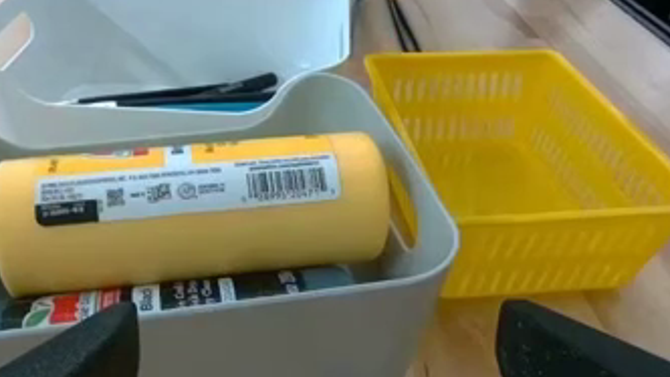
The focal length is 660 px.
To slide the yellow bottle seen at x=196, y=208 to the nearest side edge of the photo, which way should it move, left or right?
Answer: left
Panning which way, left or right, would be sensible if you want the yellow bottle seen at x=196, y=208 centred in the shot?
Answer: left
